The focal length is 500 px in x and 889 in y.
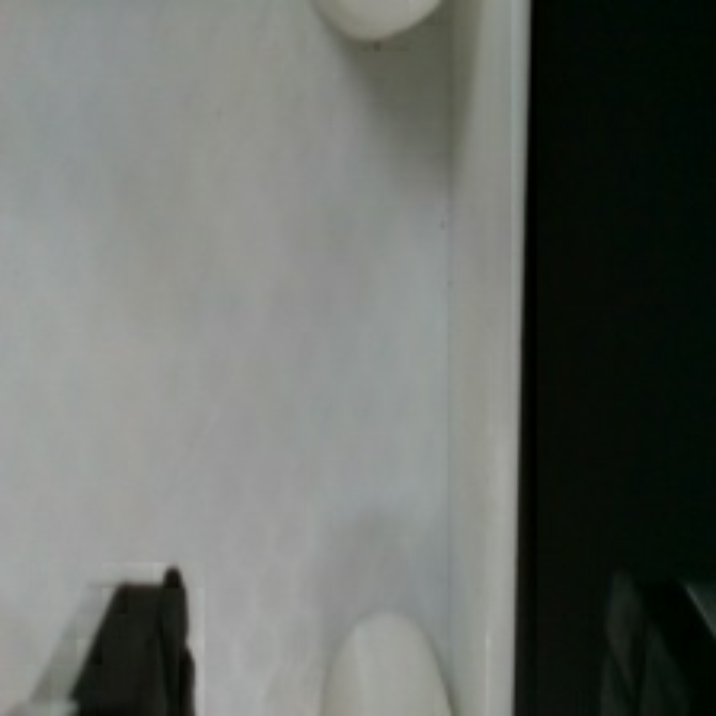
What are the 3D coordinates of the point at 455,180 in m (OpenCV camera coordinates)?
(0.022, -0.023, 0.118)

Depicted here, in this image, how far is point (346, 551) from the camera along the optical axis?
0.132 metres

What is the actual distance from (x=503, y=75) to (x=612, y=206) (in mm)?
52

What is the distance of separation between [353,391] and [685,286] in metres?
0.093

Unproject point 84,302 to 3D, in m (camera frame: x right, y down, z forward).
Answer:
(-0.062, -0.006, 0.113)

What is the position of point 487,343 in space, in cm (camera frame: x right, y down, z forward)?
(2.7, -0.1, 10.9)

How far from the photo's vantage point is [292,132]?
0.375 feet

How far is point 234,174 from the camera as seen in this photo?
0.373 ft

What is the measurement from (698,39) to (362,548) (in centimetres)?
11.3

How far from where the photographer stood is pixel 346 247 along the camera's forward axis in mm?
120

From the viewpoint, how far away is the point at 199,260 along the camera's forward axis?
115mm

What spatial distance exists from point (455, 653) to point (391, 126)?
82 mm

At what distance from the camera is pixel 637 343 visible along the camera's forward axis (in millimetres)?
139

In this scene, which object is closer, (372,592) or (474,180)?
(474,180)

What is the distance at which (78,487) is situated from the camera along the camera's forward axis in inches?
4.66

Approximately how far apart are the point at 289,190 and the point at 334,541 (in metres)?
0.052

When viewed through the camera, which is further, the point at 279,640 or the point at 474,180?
the point at 279,640

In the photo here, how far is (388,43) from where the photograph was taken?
11.5 centimetres

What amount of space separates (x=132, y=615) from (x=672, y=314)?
13.8 centimetres

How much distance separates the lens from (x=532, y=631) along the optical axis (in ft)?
0.484
